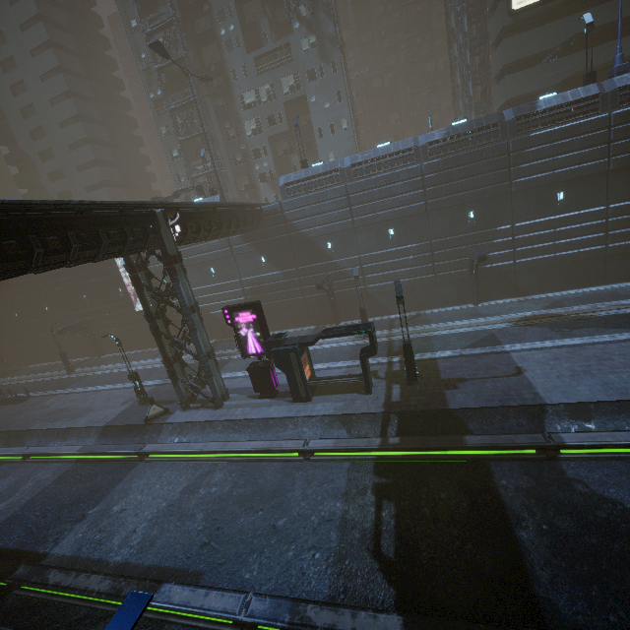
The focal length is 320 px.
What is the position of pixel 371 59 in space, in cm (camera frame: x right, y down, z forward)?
(989, -4465, 5506)

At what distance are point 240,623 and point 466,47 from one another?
1902 inches

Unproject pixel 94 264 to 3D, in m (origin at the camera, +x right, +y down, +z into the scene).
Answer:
(-24.42, -5.63, 34.97)

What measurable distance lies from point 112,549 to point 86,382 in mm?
22834

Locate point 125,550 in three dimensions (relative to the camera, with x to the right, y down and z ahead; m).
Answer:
(-7.57, 9.42, 12.59)

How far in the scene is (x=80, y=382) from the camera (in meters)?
31.0

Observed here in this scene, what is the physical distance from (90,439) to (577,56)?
51013mm

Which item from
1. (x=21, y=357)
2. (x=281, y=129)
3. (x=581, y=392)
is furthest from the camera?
(x=21, y=357)

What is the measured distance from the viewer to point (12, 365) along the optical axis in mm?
44438

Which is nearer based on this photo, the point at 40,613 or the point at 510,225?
the point at 40,613

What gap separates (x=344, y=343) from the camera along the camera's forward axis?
25156 mm

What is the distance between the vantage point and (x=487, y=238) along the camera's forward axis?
81.9 ft

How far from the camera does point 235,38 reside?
37.3 meters

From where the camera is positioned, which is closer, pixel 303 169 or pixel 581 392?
pixel 581 392

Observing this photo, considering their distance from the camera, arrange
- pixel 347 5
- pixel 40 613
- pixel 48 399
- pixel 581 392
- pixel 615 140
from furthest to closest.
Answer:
pixel 347 5, pixel 48 399, pixel 615 140, pixel 581 392, pixel 40 613

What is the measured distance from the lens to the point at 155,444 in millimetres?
18078

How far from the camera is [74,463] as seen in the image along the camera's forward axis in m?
19.5

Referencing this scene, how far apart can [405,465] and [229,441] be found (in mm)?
8973

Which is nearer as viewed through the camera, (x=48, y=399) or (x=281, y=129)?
(x=48, y=399)

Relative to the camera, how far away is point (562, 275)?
81.1 feet

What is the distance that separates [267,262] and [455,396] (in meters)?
20.8

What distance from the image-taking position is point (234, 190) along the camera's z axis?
42344 mm

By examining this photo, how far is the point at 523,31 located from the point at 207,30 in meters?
34.3
